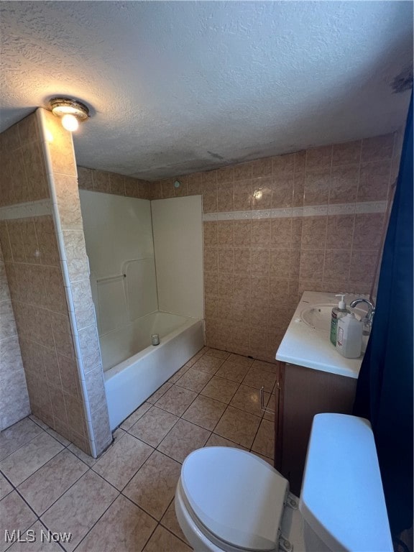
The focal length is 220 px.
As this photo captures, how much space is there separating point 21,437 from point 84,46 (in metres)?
2.37

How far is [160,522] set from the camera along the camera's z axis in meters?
1.12

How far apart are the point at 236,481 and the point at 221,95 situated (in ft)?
5.60

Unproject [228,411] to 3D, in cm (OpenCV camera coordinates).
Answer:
(18, 112, 181)

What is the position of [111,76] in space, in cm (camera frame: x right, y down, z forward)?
(-39, -81, 89)

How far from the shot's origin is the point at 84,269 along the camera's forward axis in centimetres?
130

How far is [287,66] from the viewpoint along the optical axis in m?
0.87

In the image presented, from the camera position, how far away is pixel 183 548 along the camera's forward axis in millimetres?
1028

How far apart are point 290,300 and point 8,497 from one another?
7.91ft

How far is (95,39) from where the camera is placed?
2.34ft

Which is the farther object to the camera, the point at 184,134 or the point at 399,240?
the point at 184,134

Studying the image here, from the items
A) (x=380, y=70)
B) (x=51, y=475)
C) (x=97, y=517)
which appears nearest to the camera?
(x=380, y=70)

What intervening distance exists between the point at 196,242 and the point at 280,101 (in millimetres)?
1641

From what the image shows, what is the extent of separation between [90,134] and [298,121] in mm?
1327

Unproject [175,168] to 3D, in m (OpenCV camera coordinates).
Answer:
(-0.33, -1.11, 2.25)

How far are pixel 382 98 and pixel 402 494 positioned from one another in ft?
5.68

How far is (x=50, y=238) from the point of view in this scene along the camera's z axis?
122cm

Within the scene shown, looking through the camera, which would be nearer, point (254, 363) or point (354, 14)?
point (354, 14)

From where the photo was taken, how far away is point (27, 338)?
64.1 inches

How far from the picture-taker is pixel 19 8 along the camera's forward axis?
606 mm

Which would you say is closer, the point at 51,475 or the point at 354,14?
the point at 354,14

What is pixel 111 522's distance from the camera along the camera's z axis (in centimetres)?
112

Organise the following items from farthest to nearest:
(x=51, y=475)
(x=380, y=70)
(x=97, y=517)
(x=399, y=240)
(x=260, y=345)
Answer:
(x=260, y=345)
(x=51, y=475)
(x=97, y=517)
(x=380, y=70)
(x=399, y=240)
